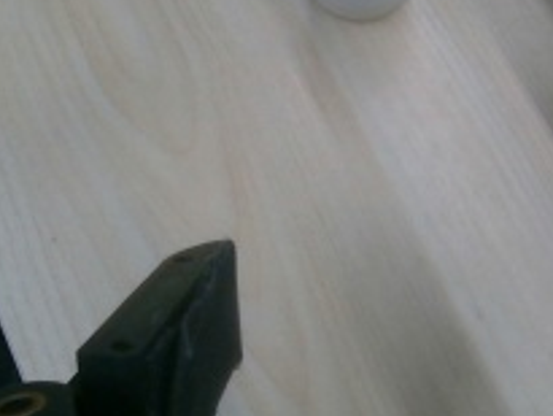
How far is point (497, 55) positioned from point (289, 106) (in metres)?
0.063

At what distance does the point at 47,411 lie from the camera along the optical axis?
0.068 m

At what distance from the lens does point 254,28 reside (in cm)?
18.0

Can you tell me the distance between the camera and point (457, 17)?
0.566 feet

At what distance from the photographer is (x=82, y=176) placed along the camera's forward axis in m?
0.175

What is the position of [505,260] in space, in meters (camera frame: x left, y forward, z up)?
(-0.063, 0.152, -0.014)

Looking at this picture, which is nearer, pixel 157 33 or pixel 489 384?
pixel 489 384

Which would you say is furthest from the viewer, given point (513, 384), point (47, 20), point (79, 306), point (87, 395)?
point (47, 20)

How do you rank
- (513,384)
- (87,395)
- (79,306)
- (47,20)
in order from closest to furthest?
(87,395) → (513,384) → (79,306) → (47,20)

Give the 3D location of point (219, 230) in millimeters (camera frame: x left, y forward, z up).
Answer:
(15, 165, -6)

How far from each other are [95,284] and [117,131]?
4.4 centimetres

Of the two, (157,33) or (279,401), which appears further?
(157,33)

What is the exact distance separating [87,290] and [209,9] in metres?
0.089

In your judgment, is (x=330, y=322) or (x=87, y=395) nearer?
(x=87, y=395)

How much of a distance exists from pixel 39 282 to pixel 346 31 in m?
0.111

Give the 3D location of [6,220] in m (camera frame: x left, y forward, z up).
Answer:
(0.073, 0.174, -0.004)

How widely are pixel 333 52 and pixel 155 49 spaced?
0.052 metres

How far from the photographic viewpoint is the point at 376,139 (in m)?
0.166

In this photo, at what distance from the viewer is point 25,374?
162 millimetres

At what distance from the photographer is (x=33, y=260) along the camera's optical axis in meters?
0.170

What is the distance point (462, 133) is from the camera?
16.3cm

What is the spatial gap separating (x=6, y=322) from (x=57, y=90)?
0.067 meters

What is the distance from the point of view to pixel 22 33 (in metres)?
0.189
